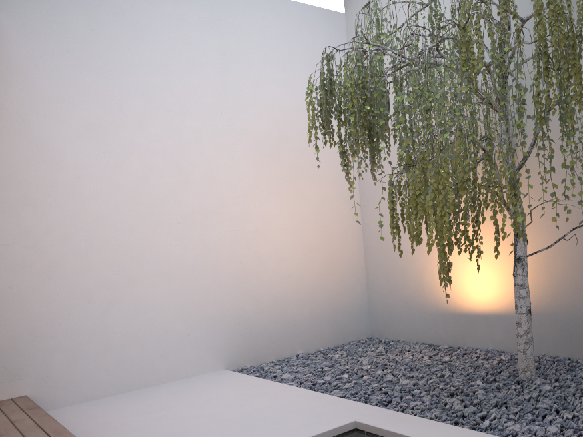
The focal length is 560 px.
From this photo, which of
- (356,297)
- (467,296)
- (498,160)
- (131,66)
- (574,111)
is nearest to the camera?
(574,111)

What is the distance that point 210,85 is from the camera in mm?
4992

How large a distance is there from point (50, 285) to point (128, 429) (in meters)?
1.33

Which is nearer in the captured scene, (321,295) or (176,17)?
(176,17)

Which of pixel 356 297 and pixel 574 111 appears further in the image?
pixel 356 297

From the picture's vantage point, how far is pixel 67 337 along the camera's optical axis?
4333mm

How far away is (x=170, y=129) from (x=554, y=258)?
123 inches

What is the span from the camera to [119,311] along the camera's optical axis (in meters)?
4.50

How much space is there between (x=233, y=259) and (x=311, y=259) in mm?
738

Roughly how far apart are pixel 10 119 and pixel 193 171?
3.89 feet

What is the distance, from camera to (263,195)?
513cm

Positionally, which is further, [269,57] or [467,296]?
[269,57]

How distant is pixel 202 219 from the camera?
4854mm

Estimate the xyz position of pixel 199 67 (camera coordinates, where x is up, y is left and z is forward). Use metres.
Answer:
(1.21, 0.73, 4.96)

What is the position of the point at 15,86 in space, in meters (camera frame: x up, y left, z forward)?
(0.85, 1.76, 4.35)

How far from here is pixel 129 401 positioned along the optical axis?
13.7 feet

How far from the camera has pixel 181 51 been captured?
4.90m

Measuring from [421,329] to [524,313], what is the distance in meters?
1.74

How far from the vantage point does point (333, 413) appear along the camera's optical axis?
10.0ft

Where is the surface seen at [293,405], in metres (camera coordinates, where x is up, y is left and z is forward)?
(-1.10, -0.03, 3.37)

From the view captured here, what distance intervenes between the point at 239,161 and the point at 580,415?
11.5ft

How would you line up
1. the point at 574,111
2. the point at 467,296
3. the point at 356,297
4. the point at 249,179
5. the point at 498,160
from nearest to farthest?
the point at 574,111 → the point at 498,160 → the point at 467,296 → the point at 249,179 → the point at 356,297

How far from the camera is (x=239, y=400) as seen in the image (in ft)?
12.1
